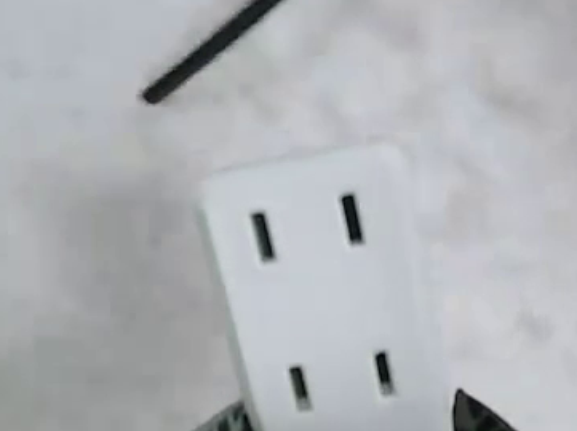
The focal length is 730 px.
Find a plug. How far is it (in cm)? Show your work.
Location: (310, 237)
Edges: (234, 353), (435, 315)
Apparent span = √((435 - 234)² + (353 - 315)²) = 205 px
Physical span ≈ 2.8 cm
Distance from the camera = focal length × physical span / apparent span = 730 × 2.8 / 205 = 10.0 cm
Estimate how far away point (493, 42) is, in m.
0.148
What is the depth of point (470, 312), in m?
0.175
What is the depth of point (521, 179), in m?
0.160
